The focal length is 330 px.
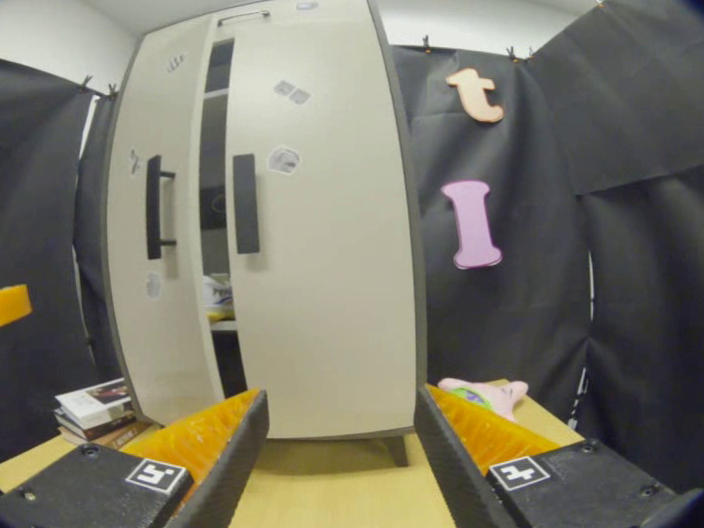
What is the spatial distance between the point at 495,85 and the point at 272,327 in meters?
1.28

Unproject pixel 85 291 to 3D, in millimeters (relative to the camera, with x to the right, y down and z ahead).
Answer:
(-923, 107, 822)

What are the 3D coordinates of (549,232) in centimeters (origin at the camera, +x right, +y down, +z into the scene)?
(70.7, -13.1, 98.0)

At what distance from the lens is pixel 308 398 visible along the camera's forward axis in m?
0.42

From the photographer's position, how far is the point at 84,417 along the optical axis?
1.296 ft

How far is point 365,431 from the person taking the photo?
1.402 feet

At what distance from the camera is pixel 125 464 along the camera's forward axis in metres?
0.06

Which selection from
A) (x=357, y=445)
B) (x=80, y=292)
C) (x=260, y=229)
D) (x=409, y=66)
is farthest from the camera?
(x=409, y=66)

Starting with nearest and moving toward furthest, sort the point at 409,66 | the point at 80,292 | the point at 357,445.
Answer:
1. the point at 357,445
2. the point at 80,292
3. the point at 409,66

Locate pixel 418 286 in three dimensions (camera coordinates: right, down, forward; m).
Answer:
(0.096, 0.037, 0.448)

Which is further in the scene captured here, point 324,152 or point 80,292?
point 80,292

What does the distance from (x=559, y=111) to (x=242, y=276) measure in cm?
128.6

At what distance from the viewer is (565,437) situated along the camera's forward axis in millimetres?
464

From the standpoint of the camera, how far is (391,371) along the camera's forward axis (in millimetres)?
437

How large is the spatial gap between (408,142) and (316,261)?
0.811 feet

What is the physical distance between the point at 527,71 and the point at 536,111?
0.866ft

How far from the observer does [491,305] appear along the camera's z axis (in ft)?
3.26

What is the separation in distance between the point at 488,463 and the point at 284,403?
39.7 centimetres

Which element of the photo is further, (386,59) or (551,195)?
(551,195)

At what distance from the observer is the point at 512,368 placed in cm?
100.2

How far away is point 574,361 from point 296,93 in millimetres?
1352

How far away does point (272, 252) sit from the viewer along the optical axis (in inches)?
16.14

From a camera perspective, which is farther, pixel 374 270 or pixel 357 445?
pixel 357 445
